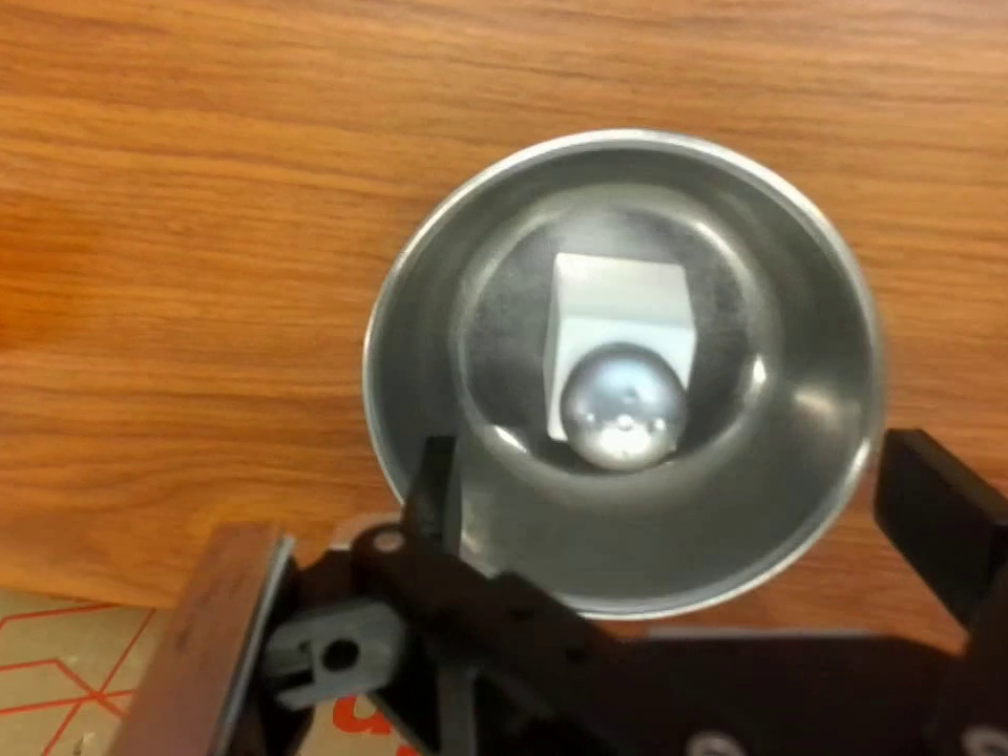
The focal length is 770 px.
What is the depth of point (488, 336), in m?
0.21
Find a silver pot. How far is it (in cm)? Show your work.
Pixel: (754, 513)
Opposite edges: (426, 219), (828, 526)
Size in the image = √((828 − 426)² + (526 − 219)²) = 506 px
True size ≈ 12.3 cm
Distance from the camera = focal length × true size ÷ size in the image = 770 × 12.3 ÷ 506 = 18.7 cm
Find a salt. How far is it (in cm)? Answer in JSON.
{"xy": [622, 291], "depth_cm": 19.5}
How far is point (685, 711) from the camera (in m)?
0.07
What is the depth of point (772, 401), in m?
0.21
